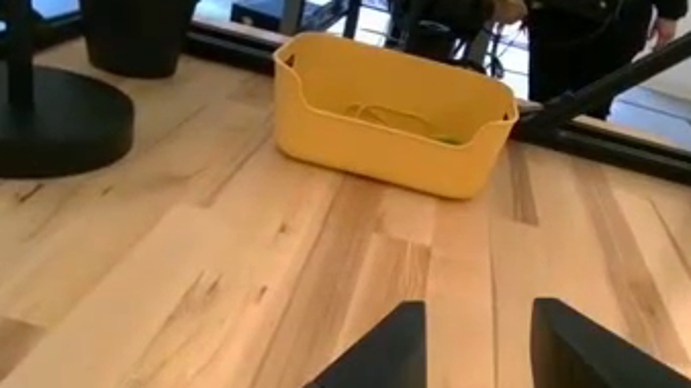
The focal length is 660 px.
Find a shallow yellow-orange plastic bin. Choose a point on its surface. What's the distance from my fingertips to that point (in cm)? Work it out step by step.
Where the fingertips would meet: pixel (487, 331), depth ≈ 11.0 cm
Shallow yellow-orange plastic bin: pixel (377, 94), depth ≈ 65.4 cm
Forward = object depth - fingertip depth = 65.4 - 11.0 = 54.4 cm
Right of the fingertips ≈ -5.8 cm
Down from the fingertips ≈ -13.8 cm
Straight-line distance = √(forward² + right² + down²) = √(54.4² + (-5.8)² + (-13.8)²) = 56.4 cm
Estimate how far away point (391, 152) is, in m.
0.54
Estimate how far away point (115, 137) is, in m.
0.47
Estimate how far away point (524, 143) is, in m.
0.75
